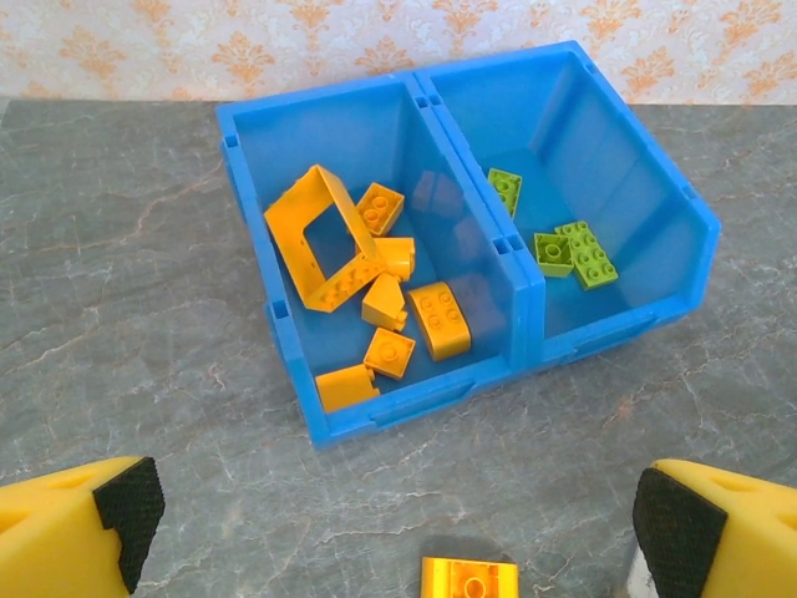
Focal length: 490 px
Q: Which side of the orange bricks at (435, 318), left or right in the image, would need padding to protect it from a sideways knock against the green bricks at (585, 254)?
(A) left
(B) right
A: B
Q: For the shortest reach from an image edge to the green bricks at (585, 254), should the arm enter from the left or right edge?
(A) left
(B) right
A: B
